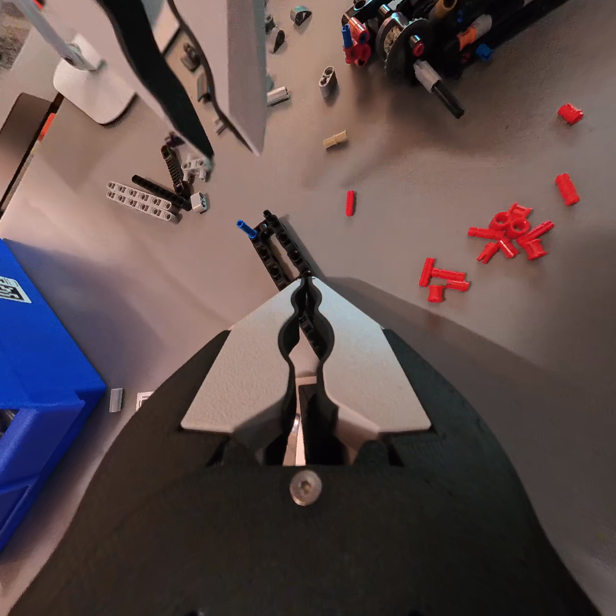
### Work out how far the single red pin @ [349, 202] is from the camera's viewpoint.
0.158 meters

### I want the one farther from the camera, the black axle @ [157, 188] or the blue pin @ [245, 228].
the black axle

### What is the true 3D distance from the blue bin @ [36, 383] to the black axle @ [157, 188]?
0.161 meters

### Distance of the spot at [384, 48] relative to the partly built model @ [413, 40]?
0.027 meters

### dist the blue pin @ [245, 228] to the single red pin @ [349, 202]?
0.067 meters

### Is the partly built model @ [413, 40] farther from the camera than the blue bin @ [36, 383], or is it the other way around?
the blue bin

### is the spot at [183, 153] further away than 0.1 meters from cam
yep

